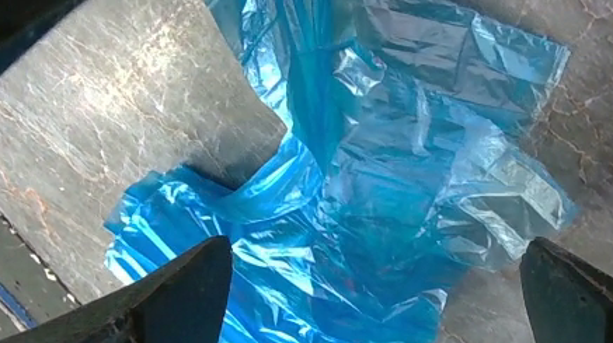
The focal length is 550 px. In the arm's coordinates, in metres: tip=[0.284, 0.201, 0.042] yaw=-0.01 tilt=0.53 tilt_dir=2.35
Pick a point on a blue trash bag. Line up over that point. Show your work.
Blue trash bag: pixel (399, 185)
Where the gripper would land: (404, 202)
Offset right in the image ≈ -0.002 m
Offset up in the image ≈ 0.006 m
Image right, in the arm's axes = (cos(yaw), sin(yaw)) = (cos(-0.01), sin(-0.01)) = (1.000, -0.010)
Image up, in the arm's axes = (-sin(yaw), cos(yaw)) = (0.010, 1.000)
Move = offset right · image right + offset up · image up = -0.002 · (1.000, -0.010) + 0.006 · (0.010, 1.000) = (-0.002, 0.006) m
New position = tip + move = (0.284, 0.201) + (-0.002, 0.006) = (0.282, 0.207) m
Distance to move = √((-0.002)² + 0.006²) = 0.006 m
Already lined up (within 0.02 m)? 0.006 < 0.02, so yes
